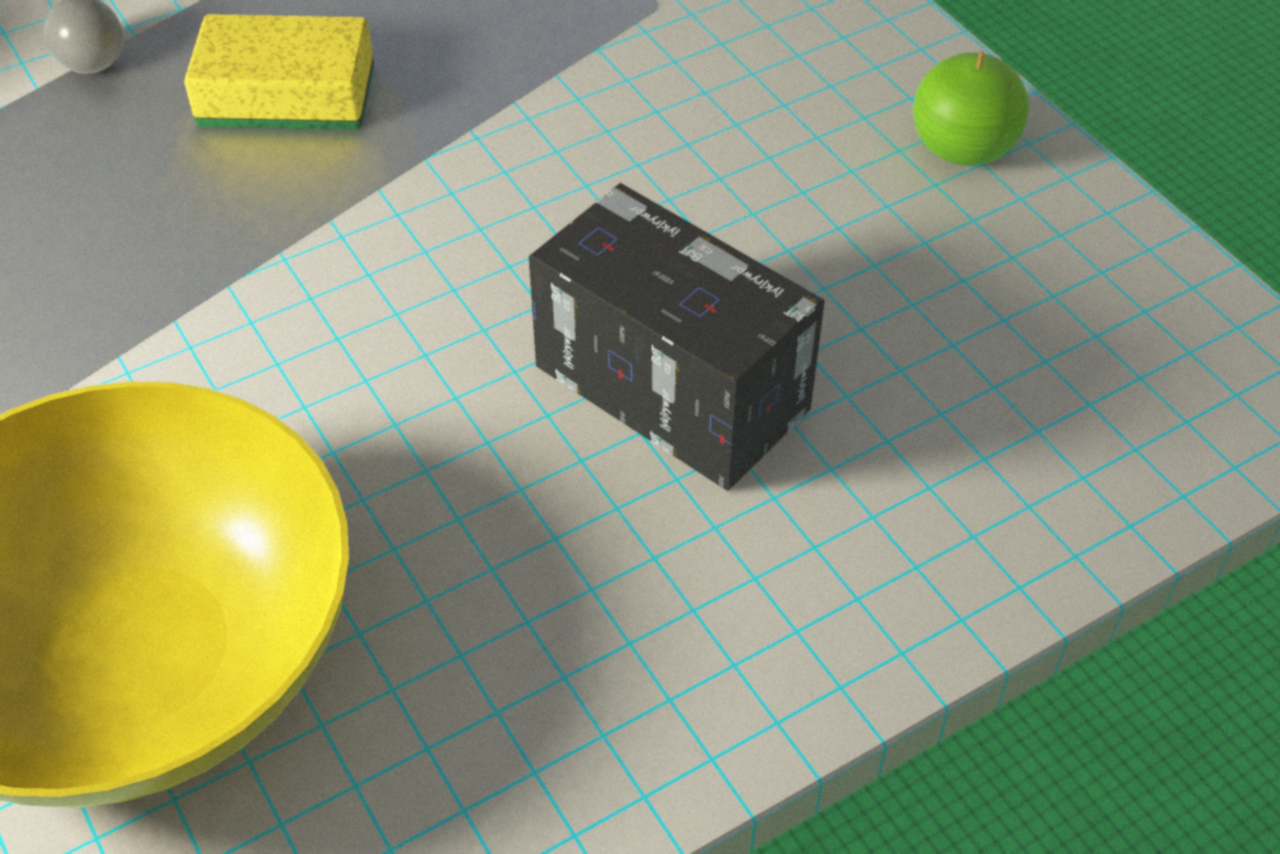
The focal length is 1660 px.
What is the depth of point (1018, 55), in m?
2.298
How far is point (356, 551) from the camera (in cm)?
74.3
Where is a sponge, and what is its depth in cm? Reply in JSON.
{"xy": [281, 72], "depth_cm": 90.3}
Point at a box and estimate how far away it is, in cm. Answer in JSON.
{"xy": [675, 333], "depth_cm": 72.3}
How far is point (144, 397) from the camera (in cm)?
72.7
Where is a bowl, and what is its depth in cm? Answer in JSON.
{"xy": [154, 586], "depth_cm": 72.6}
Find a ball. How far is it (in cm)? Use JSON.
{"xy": [83, 35], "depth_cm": 92.2}
